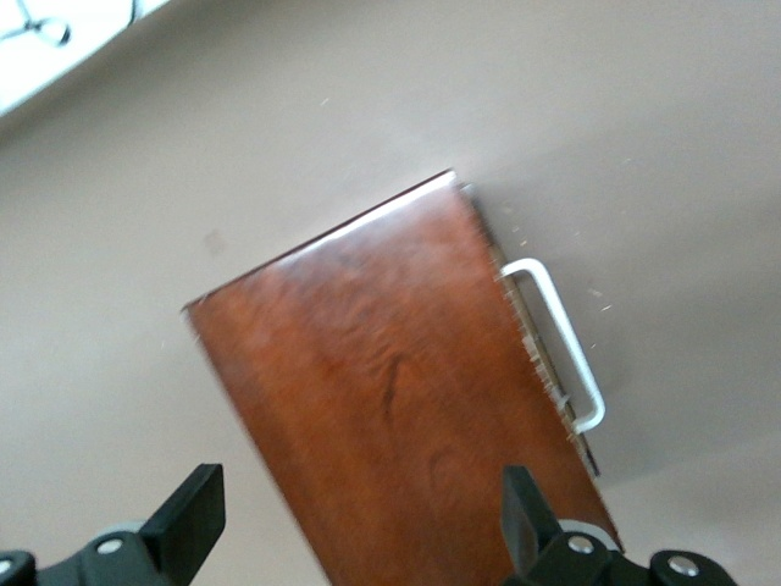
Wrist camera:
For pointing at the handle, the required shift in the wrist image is up.
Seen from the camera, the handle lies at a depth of 410 mm.
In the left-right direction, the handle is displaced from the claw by 128 mm right.
